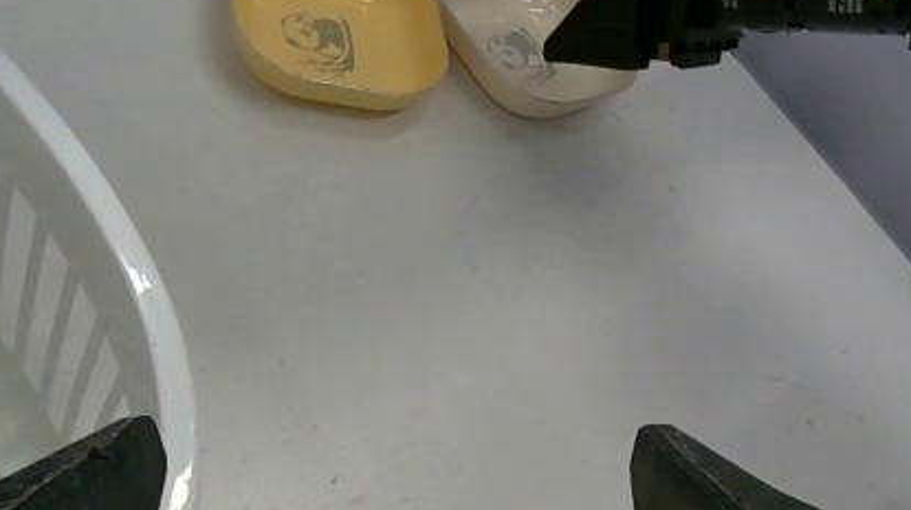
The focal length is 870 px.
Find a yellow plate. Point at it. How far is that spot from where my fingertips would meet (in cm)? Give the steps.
Where the fingertips would meet: at (392, 442), depth: about 14.9 cm
Yellow plate: at (335, 12), depth: about 59.4 cm
Forward = object depth - fingertip depth = 59.4 - 14.9 = 44.5 cm
Right of the fingertips: about -5.5 cm
Down from the fingertips: about -24.6 cm
Distance = sqrt(forward^2 + right^2 + down^2) = sqrt(44.5^2 + (-5.5)^2 + (-24.6)^2) = 51.1 cm
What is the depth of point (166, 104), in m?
0.504
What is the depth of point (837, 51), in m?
0.757
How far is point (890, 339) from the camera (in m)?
0.655
